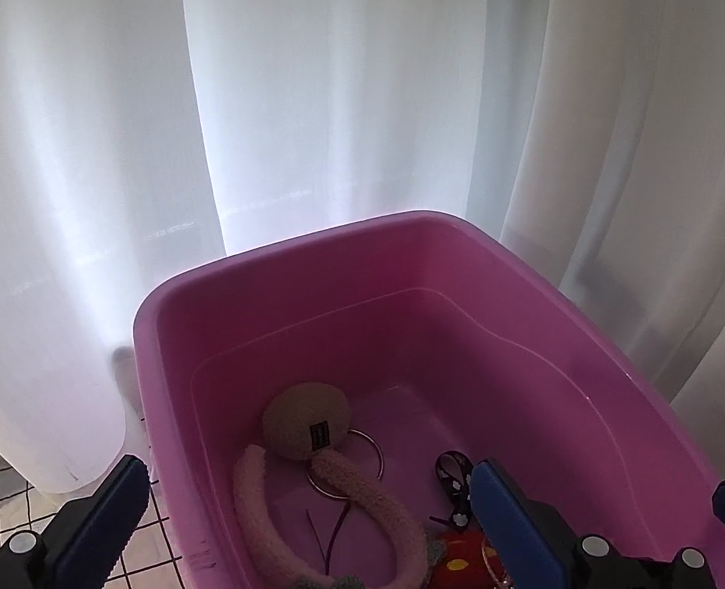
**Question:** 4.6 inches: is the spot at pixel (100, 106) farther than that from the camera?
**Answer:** yes

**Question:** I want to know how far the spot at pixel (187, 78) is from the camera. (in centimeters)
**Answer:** 17.9

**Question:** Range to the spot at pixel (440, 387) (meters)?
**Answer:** 0.372

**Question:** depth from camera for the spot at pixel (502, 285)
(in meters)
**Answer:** 0.286

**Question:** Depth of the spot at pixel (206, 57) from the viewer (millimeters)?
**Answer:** 196

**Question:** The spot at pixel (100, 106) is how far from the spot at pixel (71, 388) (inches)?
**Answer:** 6.9

